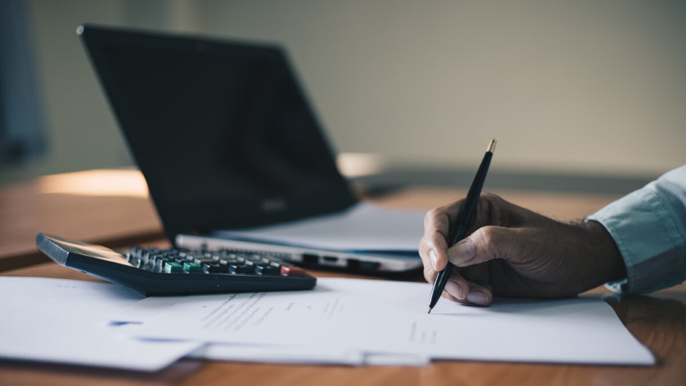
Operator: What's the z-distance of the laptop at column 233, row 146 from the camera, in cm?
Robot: 79.8cm
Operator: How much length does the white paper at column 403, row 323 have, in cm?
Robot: 28.0cm
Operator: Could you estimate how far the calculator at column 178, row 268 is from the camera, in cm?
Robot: 52.3cm
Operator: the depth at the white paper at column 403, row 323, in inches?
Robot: 19.0in
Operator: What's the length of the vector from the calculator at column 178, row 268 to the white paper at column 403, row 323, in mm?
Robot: 138mm
